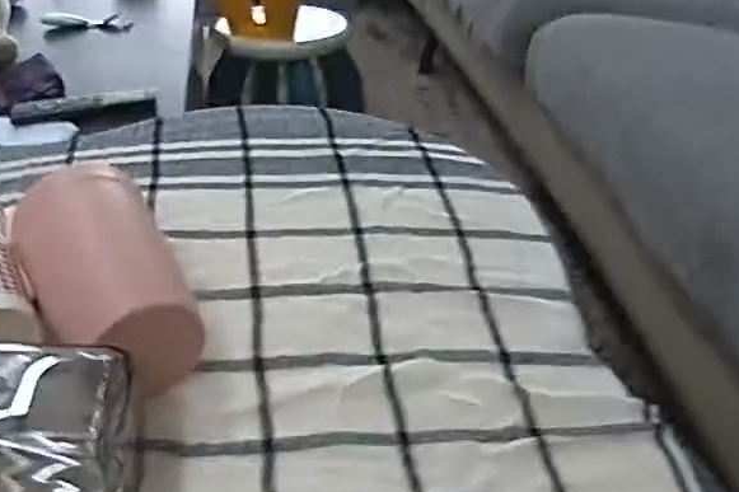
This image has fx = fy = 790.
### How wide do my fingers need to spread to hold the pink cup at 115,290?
65mm wide.

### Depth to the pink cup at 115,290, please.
Depth: 326mm.

